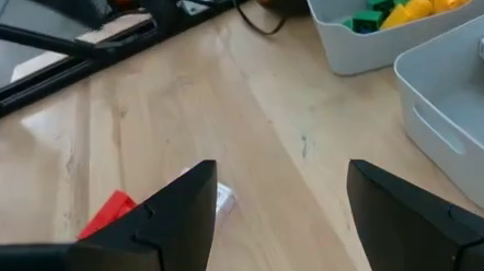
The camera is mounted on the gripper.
[request] left/right distance from the fingertips to the red block at column 118, row 200
I need it in mm. Use a full sentence.
[reply] Taken left-right from the claw, the red block at column 118, row 200 is located 143 mm to the left.
[request] how much up/down does the arm need to go, in the tool frame, to face the red block at column 118, row 200 straight on
I need it in mm. Use a full sentence.
[reply] Measured in the wrist cam image, the red block at column 118, row 200's vertical distance from the end effector's aim line is 155 mm down.
